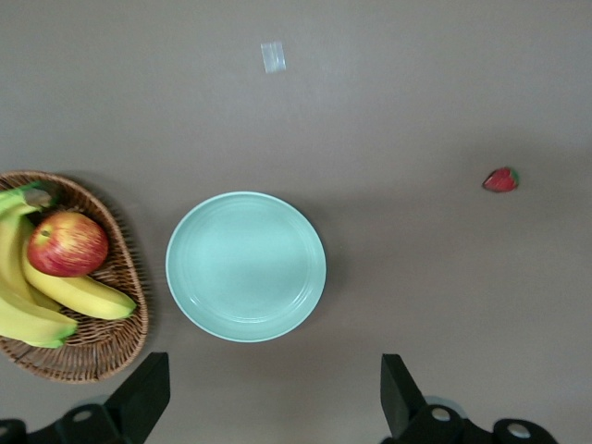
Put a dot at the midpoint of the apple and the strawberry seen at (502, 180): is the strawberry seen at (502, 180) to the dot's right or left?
right
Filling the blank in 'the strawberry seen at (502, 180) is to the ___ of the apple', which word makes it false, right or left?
left
